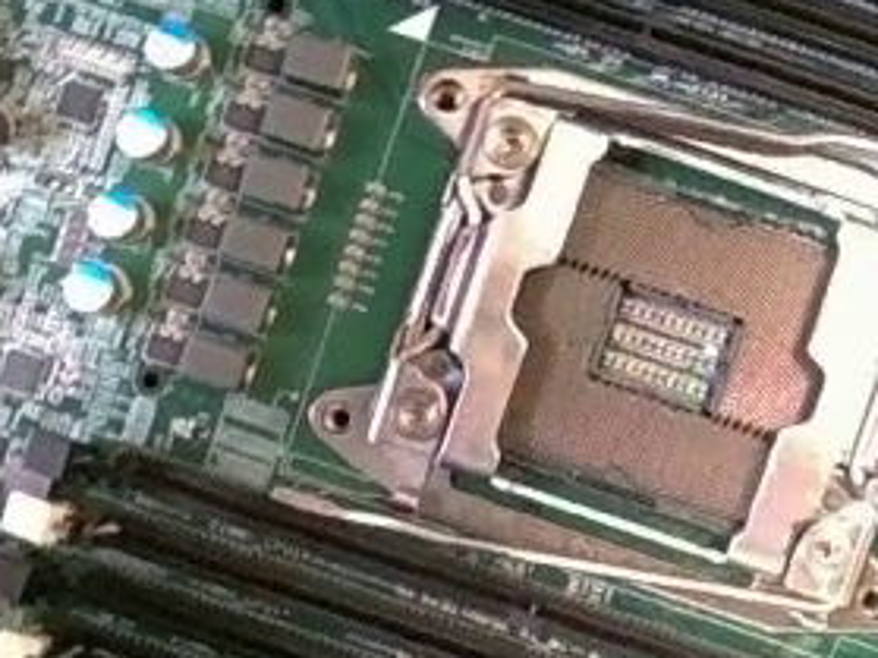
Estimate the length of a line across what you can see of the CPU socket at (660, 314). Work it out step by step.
True size ≈ 7.6 cm
Opposite edges: (592, 575), (712, 118)
Apparent size = √((712 - 592)² + (575 - 118)²) = 472 px
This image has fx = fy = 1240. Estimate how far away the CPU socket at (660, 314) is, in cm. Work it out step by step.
Distance = focal length × true size / apparent size = 1240 × 7.6 / 472 = 20.0 cm
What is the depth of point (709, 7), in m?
0.200
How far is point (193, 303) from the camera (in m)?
0.206
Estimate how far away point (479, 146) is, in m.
0.200
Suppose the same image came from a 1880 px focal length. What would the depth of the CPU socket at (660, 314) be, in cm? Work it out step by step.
Distance = focal length × true size / apparent size = 1880 × 7.6 / 472 = 30.3 cm
